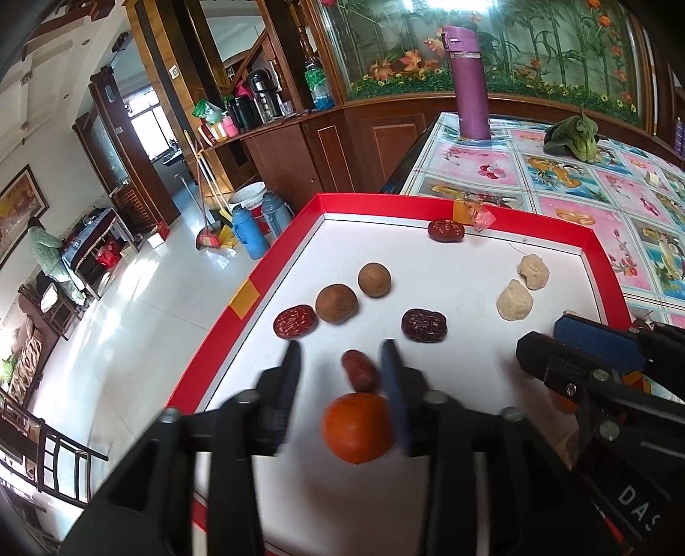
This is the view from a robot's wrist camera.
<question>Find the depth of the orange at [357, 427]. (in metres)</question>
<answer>Around 0.095 metres.</answer>
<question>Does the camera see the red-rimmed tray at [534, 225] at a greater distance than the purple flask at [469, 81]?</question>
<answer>No.</answer>
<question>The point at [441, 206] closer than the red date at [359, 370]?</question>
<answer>No.</answer>
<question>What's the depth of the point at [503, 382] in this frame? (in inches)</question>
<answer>Around 4.5 inches.</answer>
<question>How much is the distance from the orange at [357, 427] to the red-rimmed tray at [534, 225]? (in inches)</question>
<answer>Around 7.9 inches.</answer>
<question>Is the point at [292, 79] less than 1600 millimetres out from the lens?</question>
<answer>Yes.</answer>
